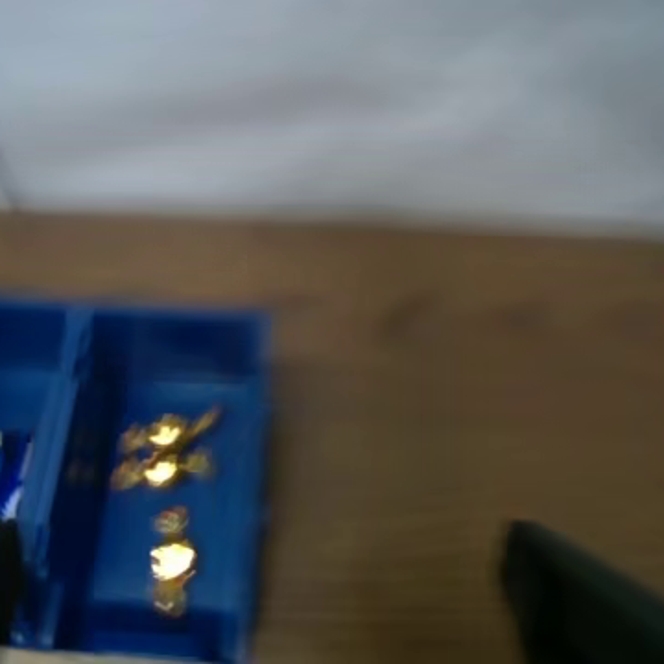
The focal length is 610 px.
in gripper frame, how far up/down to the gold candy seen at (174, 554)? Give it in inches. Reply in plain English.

Move the gripper 7.5 inches down.

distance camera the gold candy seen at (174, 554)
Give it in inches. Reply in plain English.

I'd say 13.2 inches.

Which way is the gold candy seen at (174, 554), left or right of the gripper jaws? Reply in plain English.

I'd say left.

